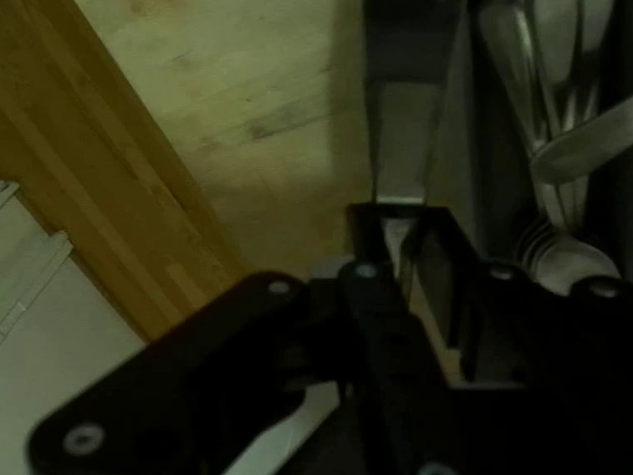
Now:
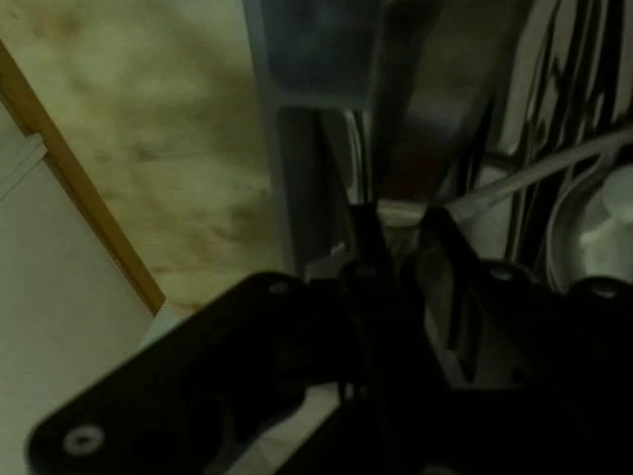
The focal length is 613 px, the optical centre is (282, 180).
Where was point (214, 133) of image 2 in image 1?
[341, 87]
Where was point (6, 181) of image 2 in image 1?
[34, 283]
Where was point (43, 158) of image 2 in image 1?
[70, 255]
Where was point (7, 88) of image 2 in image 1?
[27, 189]
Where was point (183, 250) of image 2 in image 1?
[303, 245]
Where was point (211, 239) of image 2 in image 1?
[336, 224]
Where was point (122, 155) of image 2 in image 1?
[232, 140]
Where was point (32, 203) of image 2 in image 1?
[62, 303]
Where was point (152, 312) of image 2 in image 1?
hidden
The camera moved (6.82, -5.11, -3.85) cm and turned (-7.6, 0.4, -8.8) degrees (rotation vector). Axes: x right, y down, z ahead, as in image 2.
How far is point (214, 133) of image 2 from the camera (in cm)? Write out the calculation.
Match in image 1: (341, 87)
Lens distortion: small
With the camera's turn undone = (341, 87) rotated by (7.6, -0.4, 8.8) degrees = (359, 12)
Disparity in x = 359 - 214 = 145 px
Pixels from centre = 359 - 282 = 77 px
Depth = (focal length · move right - pixels from centre · move ahead) / disparity = (613 · 6.82 - 77 · (-3.85)) / 145 = (4180.66 - (-296.45)) / 145 = 4477.11 / 145 = 30.9 cm
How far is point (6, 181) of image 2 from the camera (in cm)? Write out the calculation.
Match in image 1: (34, 283)
Lens distortion: small
With the camera's turn undone = (34, 283) rotated by (7.6, -0.4, 8.8) degrees = (25, 162)
Disparity in x = 25 - 6 = 19 px
Pixels from centre = 25 - 282 = -257 px
Depth = (focal length · move right - pixels from centre · move ahead) / disparity = (613 · 6.82 - (-257) · (-3.85)) / 19 = (4180.66 - 989.45) / 19 = 3191.21 / 19 = 168.0 cm
